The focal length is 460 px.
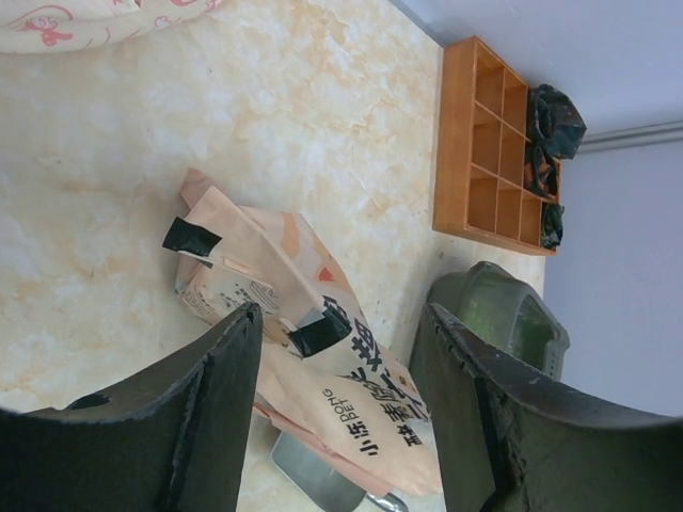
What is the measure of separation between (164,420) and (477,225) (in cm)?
64.9

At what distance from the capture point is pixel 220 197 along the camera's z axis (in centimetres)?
23.2

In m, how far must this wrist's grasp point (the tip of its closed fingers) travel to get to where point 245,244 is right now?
0.113

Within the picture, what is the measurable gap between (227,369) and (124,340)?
0.884ft

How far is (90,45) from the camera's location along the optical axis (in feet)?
0.991

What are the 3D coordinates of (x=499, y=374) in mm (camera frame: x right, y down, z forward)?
(31, 23, 89)

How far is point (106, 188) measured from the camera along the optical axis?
0.323 meters

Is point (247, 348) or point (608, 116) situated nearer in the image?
point (247, 348)

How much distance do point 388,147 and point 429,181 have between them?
0.305 ft

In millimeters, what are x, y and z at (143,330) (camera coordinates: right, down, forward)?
(-148, 55, 344)

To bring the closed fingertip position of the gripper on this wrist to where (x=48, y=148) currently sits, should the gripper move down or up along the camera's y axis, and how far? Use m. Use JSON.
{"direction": "up", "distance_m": 0.089}

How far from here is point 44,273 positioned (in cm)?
29.6

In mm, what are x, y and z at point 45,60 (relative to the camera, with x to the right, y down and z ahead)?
(-192, -127, 295)

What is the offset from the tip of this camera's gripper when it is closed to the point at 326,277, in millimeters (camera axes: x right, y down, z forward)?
(-10, -5, 150)

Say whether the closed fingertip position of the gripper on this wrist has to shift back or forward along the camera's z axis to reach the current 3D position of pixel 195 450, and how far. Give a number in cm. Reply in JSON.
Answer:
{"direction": "back", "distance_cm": 6.9}

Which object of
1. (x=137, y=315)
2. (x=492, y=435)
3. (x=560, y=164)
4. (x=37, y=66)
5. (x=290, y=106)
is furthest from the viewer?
(x=560, y=164)

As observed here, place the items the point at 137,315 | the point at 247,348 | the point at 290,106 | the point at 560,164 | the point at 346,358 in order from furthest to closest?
the point at 560,164 > the point at 290,106 > the point at 137,315 > the point at 346,358 > the point at 247,348

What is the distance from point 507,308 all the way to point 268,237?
39.0 cm

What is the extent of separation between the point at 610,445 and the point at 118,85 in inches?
14.42

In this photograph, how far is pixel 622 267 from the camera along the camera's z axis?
89.7 cm

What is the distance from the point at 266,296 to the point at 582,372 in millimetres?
873

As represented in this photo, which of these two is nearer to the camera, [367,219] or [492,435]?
[492,435]

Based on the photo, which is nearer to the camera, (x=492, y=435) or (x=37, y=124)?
(x=492, y=435)

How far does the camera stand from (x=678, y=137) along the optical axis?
2.787 feet

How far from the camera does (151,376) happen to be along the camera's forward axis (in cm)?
8.8

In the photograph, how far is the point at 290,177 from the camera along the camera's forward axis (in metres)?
0.445

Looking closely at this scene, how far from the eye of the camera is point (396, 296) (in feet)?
1.864
